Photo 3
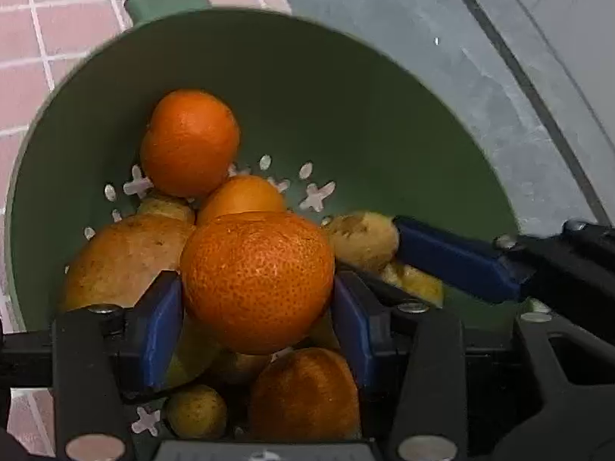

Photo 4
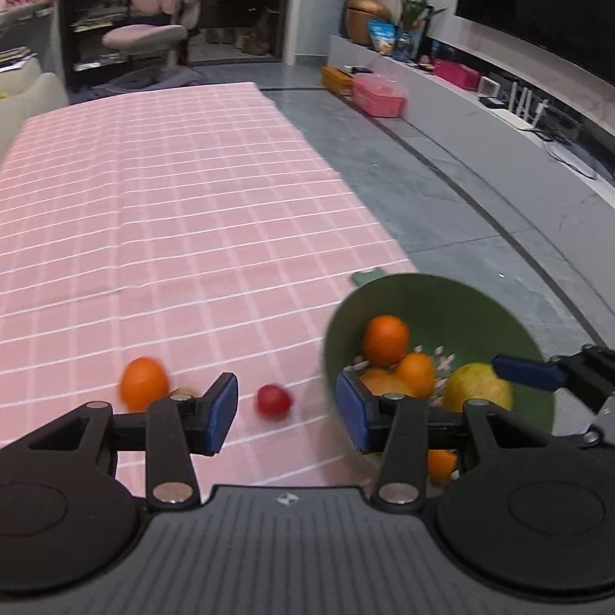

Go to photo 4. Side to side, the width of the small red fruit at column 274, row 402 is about 31 millimetres.
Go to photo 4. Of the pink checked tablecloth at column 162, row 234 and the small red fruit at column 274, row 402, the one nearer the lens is the small red fruit.
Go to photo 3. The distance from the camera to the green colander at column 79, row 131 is 194 millimetres.
